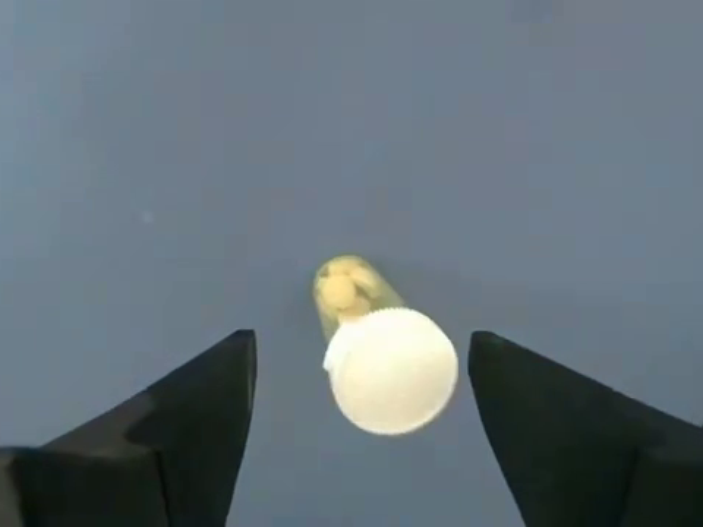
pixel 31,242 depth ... 13 centimetres.
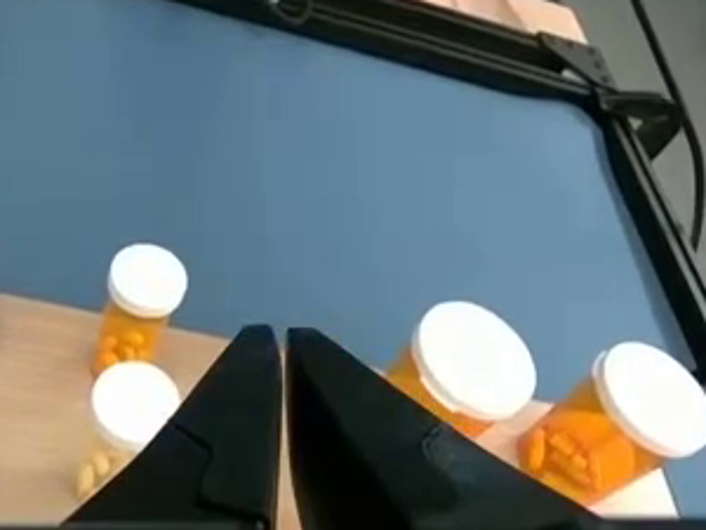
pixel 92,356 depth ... 29 centimetres.
